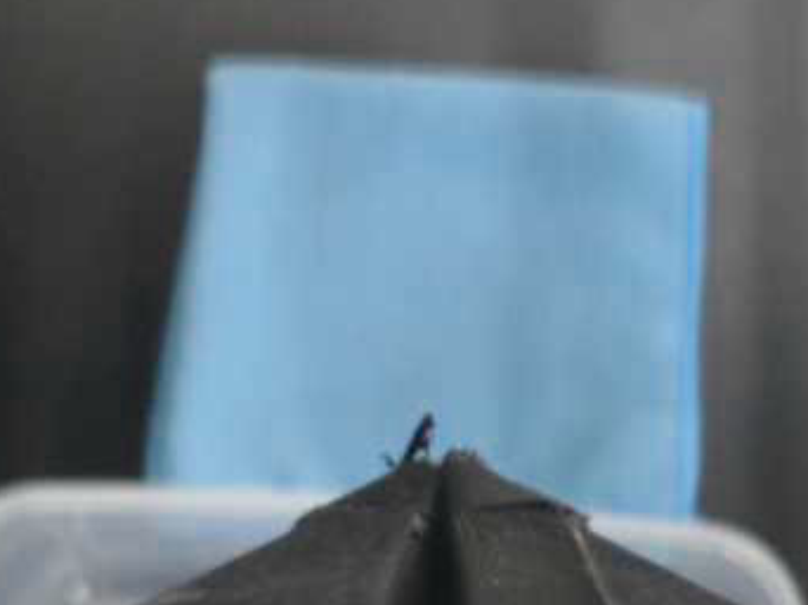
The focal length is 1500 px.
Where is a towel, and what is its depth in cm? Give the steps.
Position in the image: (440, 272)
Opposite edges: (181, 267), (699, 302)
Size in the image = √((699 - 181)² + (302 - 267)²) = 519 px
Physical size ≈ 14.6 cm
Depth = focal length · physical size / size in the image = 1500 · 14.6 / 519 = 42.2 cm
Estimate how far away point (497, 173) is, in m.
0.431
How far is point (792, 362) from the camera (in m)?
0.421
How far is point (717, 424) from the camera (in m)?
0.414
